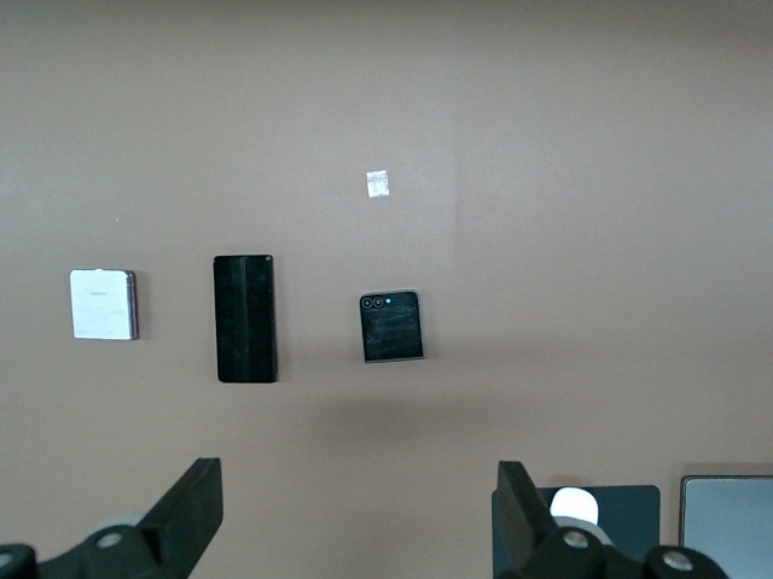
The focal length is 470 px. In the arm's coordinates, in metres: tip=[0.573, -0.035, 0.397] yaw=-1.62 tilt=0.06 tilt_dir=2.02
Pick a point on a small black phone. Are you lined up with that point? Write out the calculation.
Small black phone: pixel (390, 320)
Going straight down, the gripper lands at: (400, 307)
Gap right in the picture: about -0.011 m
Gap up in the picture: about -0.017 m
Picture right, in the arm's axes = (cos(yaw), sin(yaw)) = (cos(-1.62), sin(-1.62)) = (-0.049, -0.999)
Picture up, in the arm's axes = (-sin(yaw), cos(yaw)) = (0.999, -0.049)
Move = gap right * picture right + gap up * picture up = -0.011 * (-0.049, -0.999) + (-0.017) * (0.999, -0.049) = (-0.016, 0.012) m
Target = tip + move = (0.573, -0.035) + (-0.016, 0.012) = (0.557, -0.023) m
Distance to move = sqrt((-0.016)^2 + 0.012^2) = 0.02000 m
Lined up (within 0.02 m)? 0.02000 >= 0.02, so no
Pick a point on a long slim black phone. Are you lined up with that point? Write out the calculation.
Long slim black phone: pixel (245, 326)
Going straight down, the gripper lands at: (400, 307)
Gap right in the picture: about -0.188 m
Gap up in the picture: about -0.021 m
Picture right, in the arm's axes = (cos(yaw), sin(yaw)) = (cos(-1.62), sin(-1.62)) = (-0.049, -0.999)
Picture up, in the arm's axes = (-sin(yaw), cos(yaw)) = (0.999, -0.049)
Move = gap right * picture right + gap up * picture up = -0.188 * (-0.049, -0.999) + (-0.021) * (0.999, -0.049) = (-0.012, 0.189) m
Target = tip + move = (0.573, -0.035) + (-0.012, 0.189) = (0.561, 0.154) m
Distance to move = sqrt((-0.012)^2 + 0.189^2) = 0.189 m
Lined up (within 0.02 m)? 0.189 >= 0.02, so no
